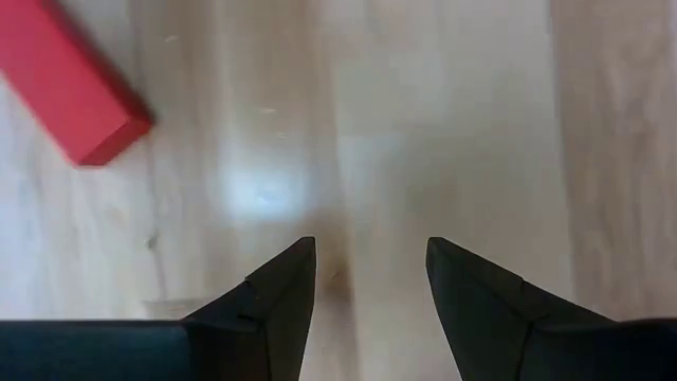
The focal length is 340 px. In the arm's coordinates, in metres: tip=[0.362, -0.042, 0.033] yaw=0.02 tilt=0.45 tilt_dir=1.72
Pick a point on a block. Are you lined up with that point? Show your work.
Block: at (69, 90)
Spot straight below the gripper: (371, 248)
Gap right in the picture ≈ -0.109 m
Gap up in the picture ≈ 0.058 m
Picture right, in the arm's axes = (cos(yaw), sin(yaw)) = (cos(0.02), sin(0.02)) = (1.000, 0.020)
Picture up, in the arm's axes = (-sin(yaw), cos(yaw)) = (-0.020, 1.000)
Move = gap right × picture right + gap up × picture up = -0.109 × (1.000, 0.020) + 0.058 × (-0.020, 1.000) = (-0.110, 0.056) m
New position = tip + move = (0.362, -0.042) + (-0.110, 0.056) = (0.252, 0.014) m
Length of the move = √((-0.110)² + 0.056²) = 0.123 m
Lined up (within 0.02 m)? 0.123 ≥ 0.02, so no
